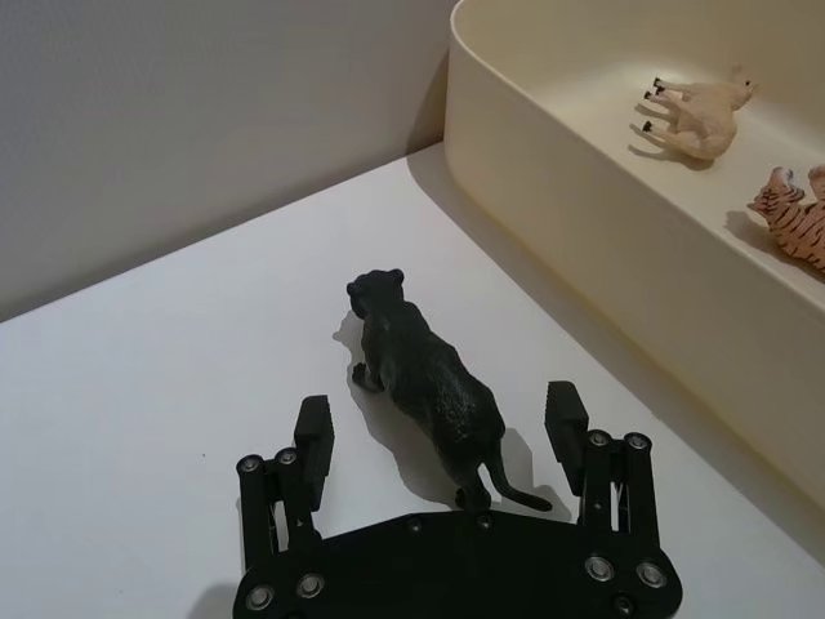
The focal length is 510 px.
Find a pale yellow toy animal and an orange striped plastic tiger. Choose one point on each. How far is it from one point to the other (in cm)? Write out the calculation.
Pale yellow toy animal: pixel (700, 115), depth ≈ 29.7 cm
Orange striped plastic tiger: pixel (797, 225), depth ≈ 25.3 cm
Offset across the image ≈ 7.5 cm
Depth offset = 29.7 - 25.3 = 4.4 cm
Straight-line distance = √(offset across the image² + depth offset²) = √(7.5² + 4.4²) = 8.7 cm
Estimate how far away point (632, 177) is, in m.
0.173
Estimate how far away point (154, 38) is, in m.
0.162
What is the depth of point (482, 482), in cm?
16.8
